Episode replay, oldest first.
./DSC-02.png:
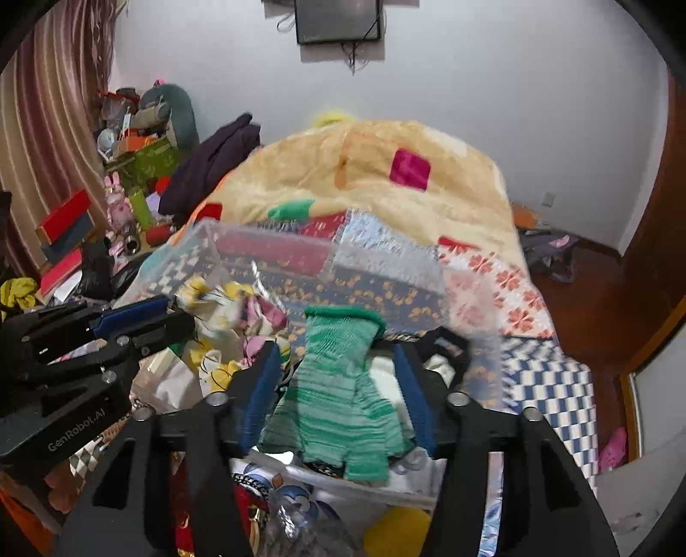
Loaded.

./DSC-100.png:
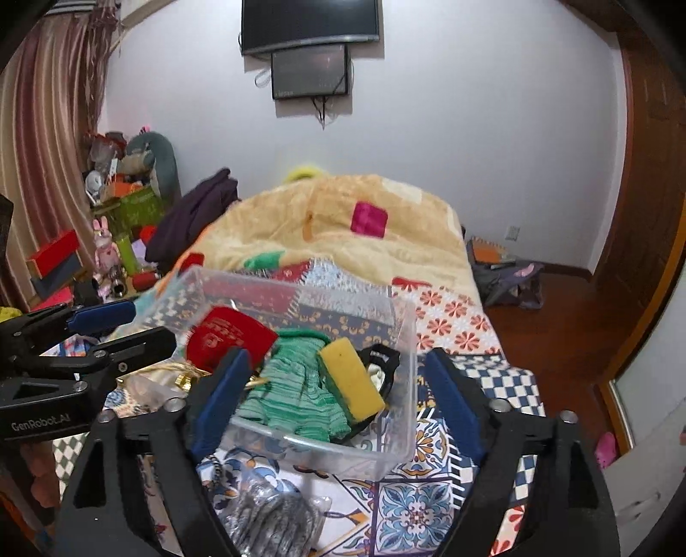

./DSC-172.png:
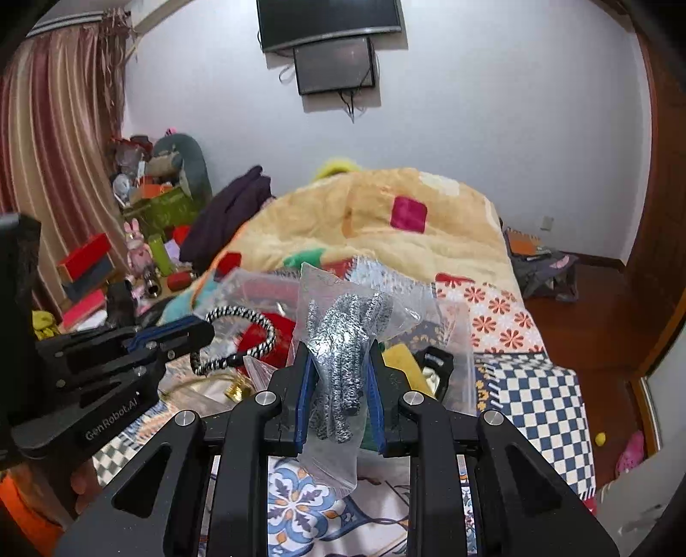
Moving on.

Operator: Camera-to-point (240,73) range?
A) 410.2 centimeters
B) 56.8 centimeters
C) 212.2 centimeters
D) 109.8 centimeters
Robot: D
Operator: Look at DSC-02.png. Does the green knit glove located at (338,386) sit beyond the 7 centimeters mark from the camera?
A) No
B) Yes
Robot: B
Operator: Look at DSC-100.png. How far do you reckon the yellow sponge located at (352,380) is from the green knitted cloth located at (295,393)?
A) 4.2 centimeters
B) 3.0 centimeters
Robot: A
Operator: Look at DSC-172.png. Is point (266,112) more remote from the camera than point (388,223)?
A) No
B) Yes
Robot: B
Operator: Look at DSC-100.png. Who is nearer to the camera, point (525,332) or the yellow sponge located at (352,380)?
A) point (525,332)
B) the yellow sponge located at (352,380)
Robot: B
